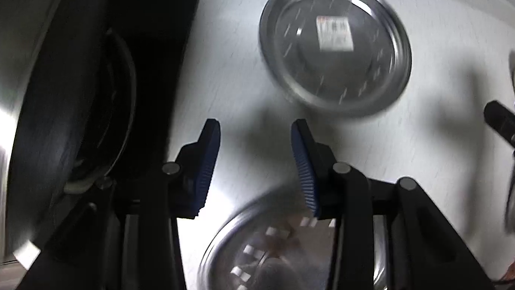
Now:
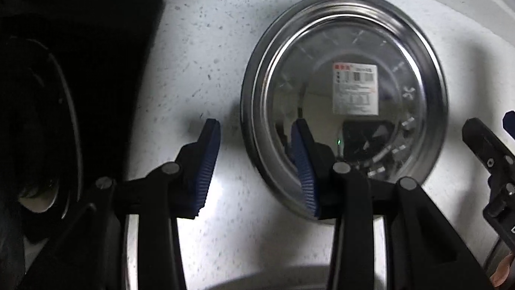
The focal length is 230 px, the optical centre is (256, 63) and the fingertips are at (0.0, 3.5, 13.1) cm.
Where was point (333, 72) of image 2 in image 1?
[317, 24]
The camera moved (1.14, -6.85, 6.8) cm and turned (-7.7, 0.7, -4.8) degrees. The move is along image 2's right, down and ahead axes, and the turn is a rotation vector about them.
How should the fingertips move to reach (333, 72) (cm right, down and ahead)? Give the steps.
Match in image 1: (317, 24)
Lens distortion: small
Corrected for the turn = (317, 24) rotated by (7.7, -0.7, 4.8) degrees = (320, -3)
Shift in y = -3 - 72 = -75 px
Pixels from centre = -3 - 63 = -66 px
Depth = (focal length * move down - pixels from centre * move ahead) / shift = (230 * (-6.85) - (-66) * 6.8) / (-75) = (-1575.5 - (-448.8)) / (-75) = -1126.7 / (-75) = 15.0 cm
Right of the camera ~ 5.3 cm
Down from the camera ~ 0.6 cm
From the fingertips = (right, down, depth) - fingertips = (5.3, 0.6, 15.0) - (0.0, 3.5, 13.1) = (5.3, -2.9, 1.9) cm
Between the fingers? no
